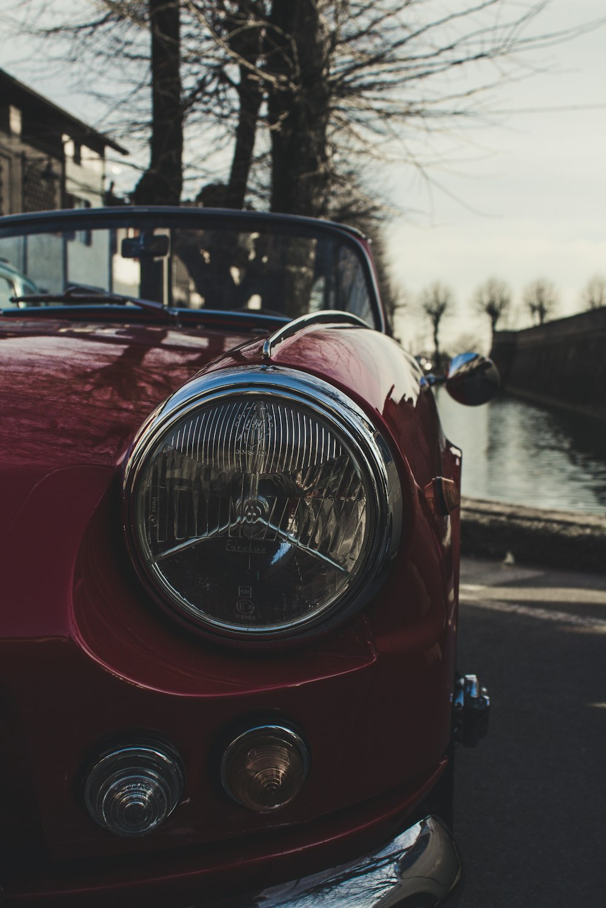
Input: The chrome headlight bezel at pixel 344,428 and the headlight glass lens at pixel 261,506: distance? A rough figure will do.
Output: 0.08 m
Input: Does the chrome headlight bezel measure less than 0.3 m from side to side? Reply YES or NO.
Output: YES
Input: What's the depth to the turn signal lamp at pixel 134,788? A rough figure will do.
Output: 0.88 m
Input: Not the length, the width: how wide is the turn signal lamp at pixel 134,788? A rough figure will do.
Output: 0.07 m
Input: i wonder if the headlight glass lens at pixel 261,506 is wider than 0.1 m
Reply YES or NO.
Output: YES
